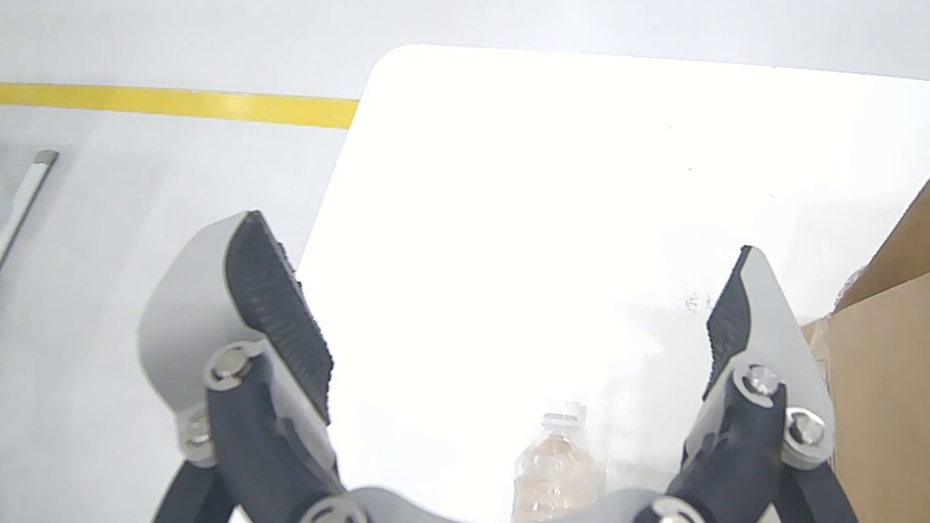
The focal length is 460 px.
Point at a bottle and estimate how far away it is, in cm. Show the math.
Position in the image: (559, 477)
Edge pixels: (517, 463), (598, 463)
Apparent span = 598 - 517 = 81 px
Physical span ≈ 6.8 cm
Depth = focal length · physical span / apparent span = 460 · 6.8 / 81 = 38.6 cm
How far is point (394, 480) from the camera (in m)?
0.399
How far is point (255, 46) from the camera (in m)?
1.470
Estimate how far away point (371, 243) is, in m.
0.486
